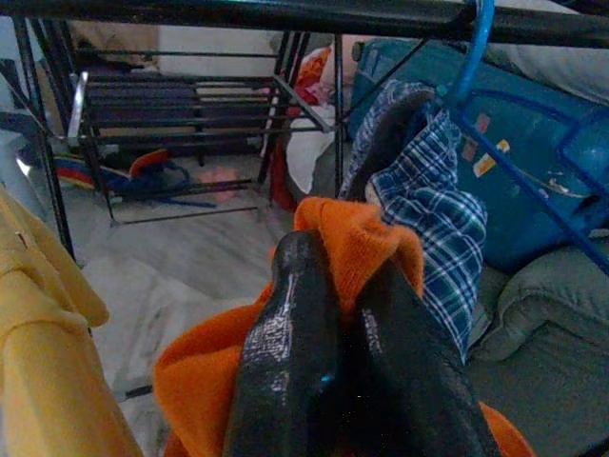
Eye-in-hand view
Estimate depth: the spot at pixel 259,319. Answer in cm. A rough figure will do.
7 centimetres

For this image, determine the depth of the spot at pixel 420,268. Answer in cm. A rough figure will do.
8 centimetres

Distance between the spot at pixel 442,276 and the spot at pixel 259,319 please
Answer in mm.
185 millimetres

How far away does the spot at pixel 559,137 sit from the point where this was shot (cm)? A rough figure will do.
52 centimetres

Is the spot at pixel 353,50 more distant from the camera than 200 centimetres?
no

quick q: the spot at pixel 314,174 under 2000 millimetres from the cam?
yes

